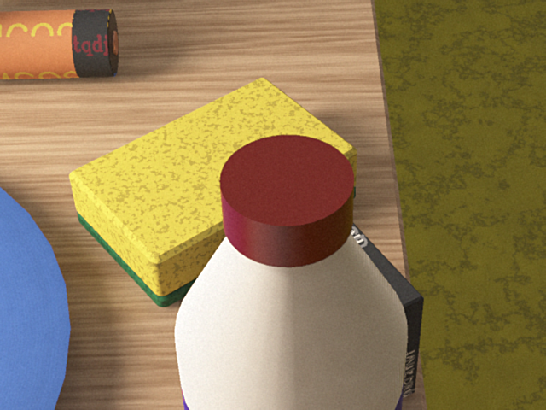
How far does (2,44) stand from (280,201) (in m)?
0.325

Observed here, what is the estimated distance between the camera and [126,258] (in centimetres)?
44.7

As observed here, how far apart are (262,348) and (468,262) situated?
133.8 centimetres

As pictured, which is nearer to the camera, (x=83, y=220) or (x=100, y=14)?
(x=83, y=220)

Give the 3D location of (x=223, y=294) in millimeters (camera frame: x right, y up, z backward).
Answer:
(-11, -21, -260)

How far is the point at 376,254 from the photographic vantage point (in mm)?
386

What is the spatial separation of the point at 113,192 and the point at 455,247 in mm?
1184

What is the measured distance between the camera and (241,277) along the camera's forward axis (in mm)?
254

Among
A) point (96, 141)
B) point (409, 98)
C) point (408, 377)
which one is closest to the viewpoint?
point (408, 377)

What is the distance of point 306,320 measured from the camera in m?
0.253

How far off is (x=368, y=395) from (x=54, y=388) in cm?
16.6

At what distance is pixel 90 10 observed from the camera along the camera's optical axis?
1.764ft

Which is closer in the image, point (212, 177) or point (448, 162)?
point (212, 177)

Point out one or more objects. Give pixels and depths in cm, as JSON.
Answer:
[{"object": "sponge", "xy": [178, 185], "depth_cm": 45.1}]

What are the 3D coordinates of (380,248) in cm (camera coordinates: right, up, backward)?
(4.5, -1.8, -46.2)

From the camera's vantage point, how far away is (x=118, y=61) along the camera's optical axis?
0.557 metres

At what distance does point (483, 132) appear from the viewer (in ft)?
5.788

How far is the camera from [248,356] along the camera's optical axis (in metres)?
0.258
